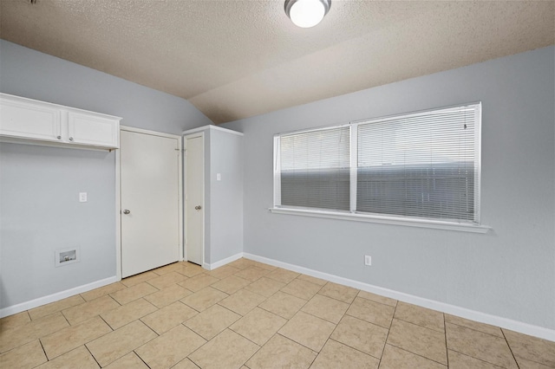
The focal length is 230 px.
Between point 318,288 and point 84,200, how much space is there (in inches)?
123

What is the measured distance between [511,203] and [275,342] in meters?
2.46

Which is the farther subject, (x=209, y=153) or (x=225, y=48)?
(x=209, y=153)

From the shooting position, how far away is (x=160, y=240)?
3.56 metres

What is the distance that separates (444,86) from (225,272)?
11.8 ft

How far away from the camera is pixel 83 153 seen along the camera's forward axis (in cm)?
276

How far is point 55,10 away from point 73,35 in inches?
13.1

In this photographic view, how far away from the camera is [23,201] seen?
2.37m

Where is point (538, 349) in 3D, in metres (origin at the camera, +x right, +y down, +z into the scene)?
(2.13, 1.34, 1.84)

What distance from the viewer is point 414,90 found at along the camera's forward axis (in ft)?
8.19

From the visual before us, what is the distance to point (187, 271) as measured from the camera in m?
3.44

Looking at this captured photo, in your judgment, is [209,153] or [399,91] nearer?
[399,91]

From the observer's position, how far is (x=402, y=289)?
2.59 m

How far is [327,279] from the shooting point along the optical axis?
3.11 meters

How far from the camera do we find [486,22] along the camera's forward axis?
5.92 ft

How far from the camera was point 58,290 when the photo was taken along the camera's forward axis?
2.59 metres

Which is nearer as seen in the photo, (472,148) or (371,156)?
(472,148)

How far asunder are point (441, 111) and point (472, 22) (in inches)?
30.5

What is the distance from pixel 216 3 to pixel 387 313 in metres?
3.25

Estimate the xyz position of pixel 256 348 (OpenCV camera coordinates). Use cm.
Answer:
(-18, 136, 187)

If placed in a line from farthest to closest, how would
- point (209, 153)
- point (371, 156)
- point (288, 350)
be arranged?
point (209, 153)
point (371, 156)
point (288, 350)

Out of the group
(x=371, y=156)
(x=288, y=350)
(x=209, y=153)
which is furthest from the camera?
(x=209, y=153)

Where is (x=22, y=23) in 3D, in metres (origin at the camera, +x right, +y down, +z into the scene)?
(-2.31, -1.46, 2.05)
